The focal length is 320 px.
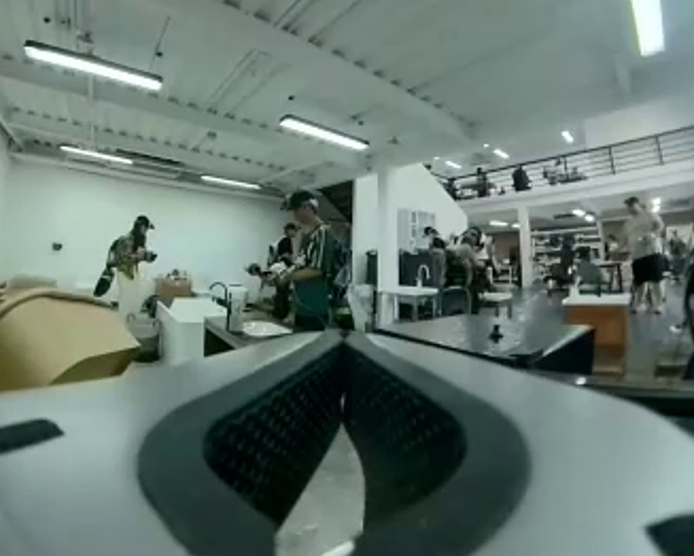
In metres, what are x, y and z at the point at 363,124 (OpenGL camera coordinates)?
(0.219, 1.904, -3.684)

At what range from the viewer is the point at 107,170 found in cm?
458.3

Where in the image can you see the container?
(32, 340)

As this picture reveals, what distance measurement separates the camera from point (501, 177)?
16.319ft

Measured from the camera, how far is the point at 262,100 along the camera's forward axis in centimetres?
307.1

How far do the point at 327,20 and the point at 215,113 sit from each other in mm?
2222

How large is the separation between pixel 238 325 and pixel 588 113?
372.4 centimetres

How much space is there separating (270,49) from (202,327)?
2.48m

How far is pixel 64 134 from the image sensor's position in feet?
11.88

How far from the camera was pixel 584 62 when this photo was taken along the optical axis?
2.00 meters

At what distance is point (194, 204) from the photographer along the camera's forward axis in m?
5.28

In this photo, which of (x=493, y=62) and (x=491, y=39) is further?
(x=493, y=62)

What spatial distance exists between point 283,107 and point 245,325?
251.7cm

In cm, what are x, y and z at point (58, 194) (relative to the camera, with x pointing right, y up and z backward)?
(-496.9, 108.7, -431.3)

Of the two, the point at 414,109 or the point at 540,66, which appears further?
the point at 414,109

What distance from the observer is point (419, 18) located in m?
1.72

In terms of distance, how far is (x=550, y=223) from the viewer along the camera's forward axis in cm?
517.1

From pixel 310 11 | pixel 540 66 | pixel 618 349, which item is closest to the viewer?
pixel 310 11
